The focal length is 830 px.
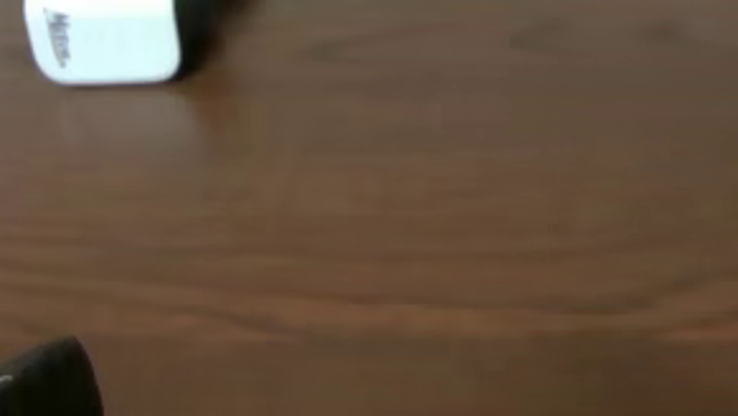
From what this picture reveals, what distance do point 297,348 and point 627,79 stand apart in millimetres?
253

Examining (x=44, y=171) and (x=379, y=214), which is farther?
(x=44, y=171)

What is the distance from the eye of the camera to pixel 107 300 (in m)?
0.370

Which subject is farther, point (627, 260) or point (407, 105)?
point (407, 105)

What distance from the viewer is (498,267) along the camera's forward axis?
0.353m

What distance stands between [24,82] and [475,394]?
1.220 ft

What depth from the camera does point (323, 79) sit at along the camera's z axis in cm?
50.1

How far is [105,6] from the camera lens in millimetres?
491

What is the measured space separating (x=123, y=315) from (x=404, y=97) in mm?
195

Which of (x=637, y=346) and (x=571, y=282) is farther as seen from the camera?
(x=571, y=282)

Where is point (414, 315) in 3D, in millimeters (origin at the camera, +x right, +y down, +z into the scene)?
(20, 42, 337)

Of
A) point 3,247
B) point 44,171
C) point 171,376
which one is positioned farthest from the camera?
point 44,171

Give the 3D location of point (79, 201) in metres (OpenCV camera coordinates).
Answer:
(-0.138, -0.005, 0.430)

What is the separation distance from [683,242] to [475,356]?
109 mm

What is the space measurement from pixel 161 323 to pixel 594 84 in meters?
0.263

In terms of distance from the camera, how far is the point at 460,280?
0.349m

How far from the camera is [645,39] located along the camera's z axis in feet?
1.637

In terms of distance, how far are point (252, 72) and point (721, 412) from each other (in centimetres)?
34.5

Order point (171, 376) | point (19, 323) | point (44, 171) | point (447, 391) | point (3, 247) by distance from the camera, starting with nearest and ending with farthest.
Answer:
point (447, 391), point (171, 376), point (19, 323), point (3, 247), point (44, 171)

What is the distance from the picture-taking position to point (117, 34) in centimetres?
49.9

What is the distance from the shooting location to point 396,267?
0.360 metres

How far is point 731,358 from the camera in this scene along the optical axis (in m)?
0.296

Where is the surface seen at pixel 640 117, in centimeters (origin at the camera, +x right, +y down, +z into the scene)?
(14.7, -4.8, 42.8)
